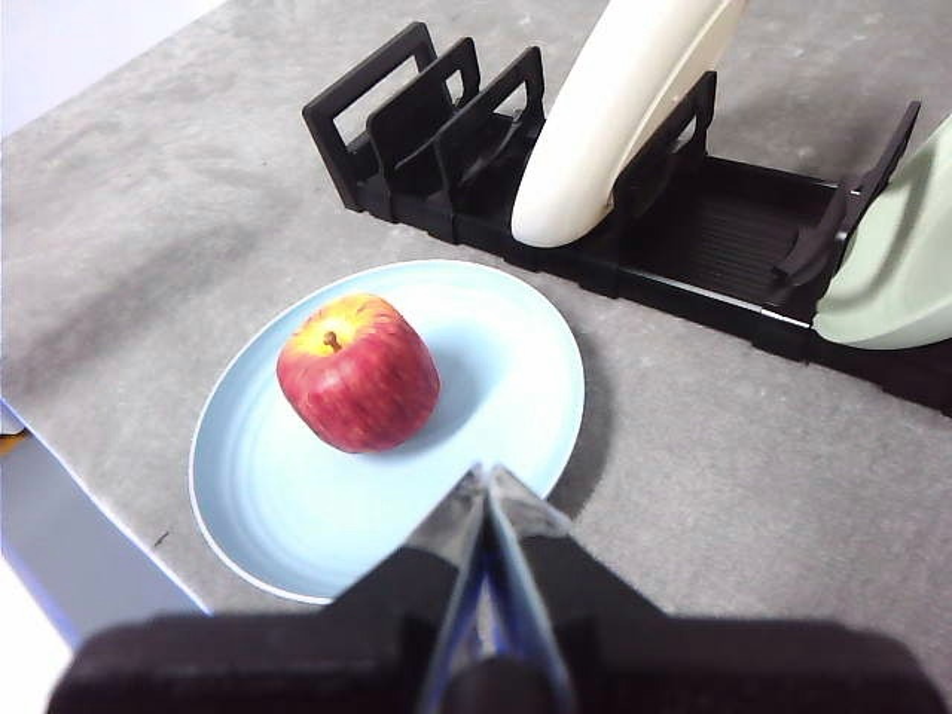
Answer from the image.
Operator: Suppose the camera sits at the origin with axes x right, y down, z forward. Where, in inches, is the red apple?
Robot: (-2.3, 0.3, 11.5)
